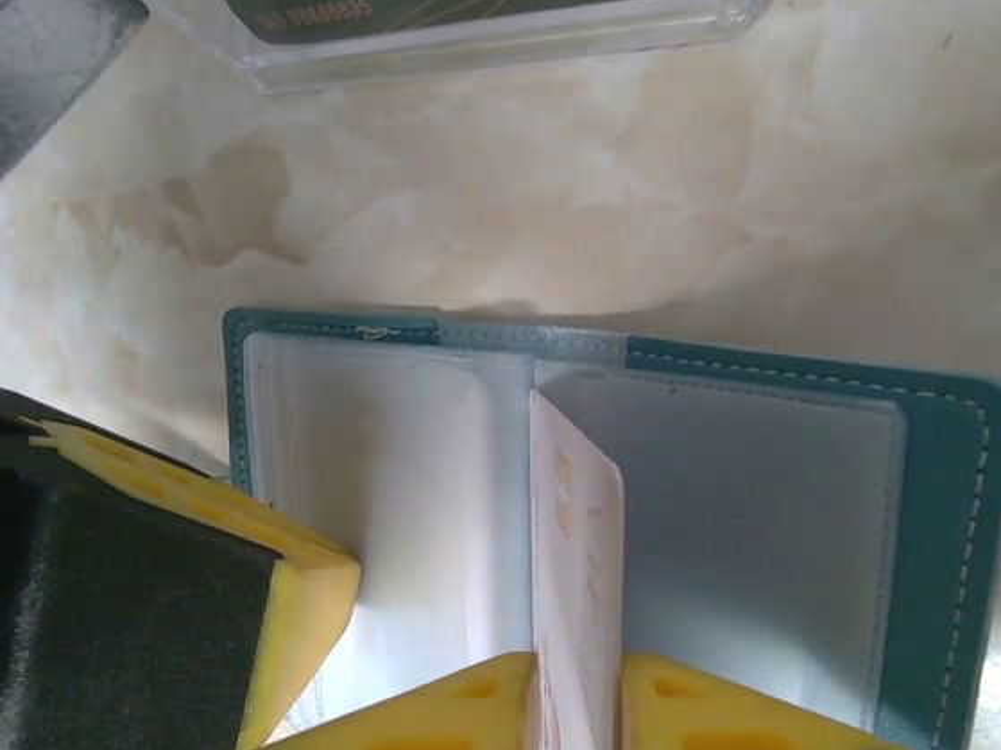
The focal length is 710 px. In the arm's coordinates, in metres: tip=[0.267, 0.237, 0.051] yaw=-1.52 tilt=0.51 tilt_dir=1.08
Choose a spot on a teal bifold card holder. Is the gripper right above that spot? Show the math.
Teal bifold card holder: at (778, 523)
Spot straight below the gripper: (667, 578)
Error right in the image: about 0.019 m
Error up in the image: about 0.012 m
Image right, in the arm's axes = (cos(yaw), sin(yaw)) = (cos(-1.52), sin(-1.52)) = (0.051, -0.999)
Image up, in the arm's axes = (-sin(yaw), cos(yaw)) = (0.999, 0.051)
Move = error right * image right + error up * image up = 0.019 * (0.051, -0.999) + 0.012 * (0.999, 0.051) = (0.013, -0.018) m
New position = tip + move = (0.267, 0.237) + (0.013, -0.018) = (0.280, 0.219) m
Length of the move = sqrt(0.013^2 + (-0.018)^2) = 0.022 m
Lined up (within 0.02 m)? 0.022 >= 0.02, so no
